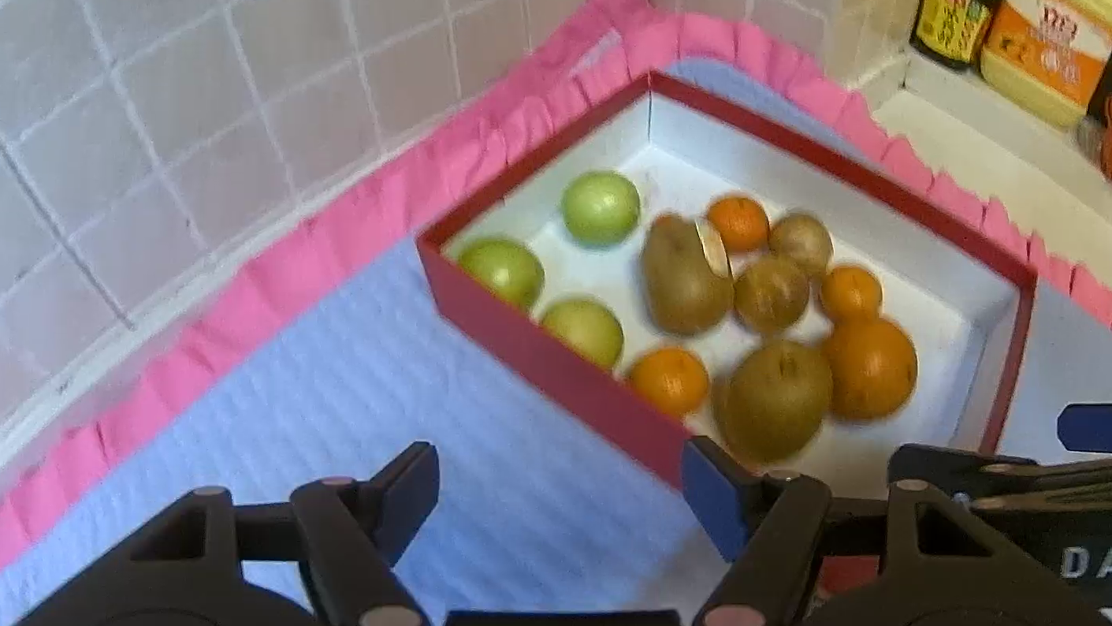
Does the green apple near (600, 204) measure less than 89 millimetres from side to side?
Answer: yes
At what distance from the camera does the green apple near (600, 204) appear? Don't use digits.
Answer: three hundred fifty-three millimetres
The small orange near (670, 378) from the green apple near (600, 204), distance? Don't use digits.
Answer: one hundred twenty-one millimetres
